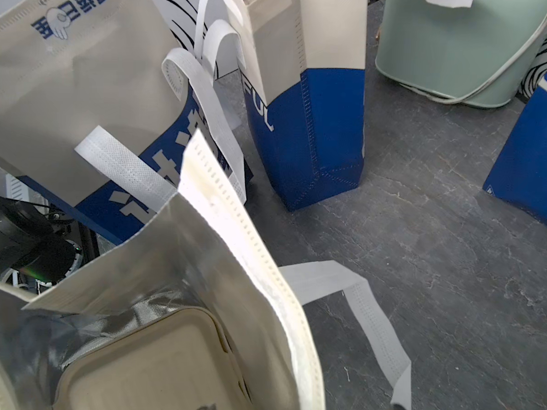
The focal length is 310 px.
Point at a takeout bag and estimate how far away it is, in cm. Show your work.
Position in the image: (57, 72)
Edge pixels: (3, 167), (178, 42)
Size in pixels = sqrt((178 - 3)^2 + (167 - 42)^2) = 215 px
Real size ≈ 15.3 cm
Depth = focal length * real size / size in pixels = 310 * 15.3 / 215 = 22.1 cm
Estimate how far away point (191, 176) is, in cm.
10.6
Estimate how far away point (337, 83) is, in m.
0.306
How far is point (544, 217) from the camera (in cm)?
37.4
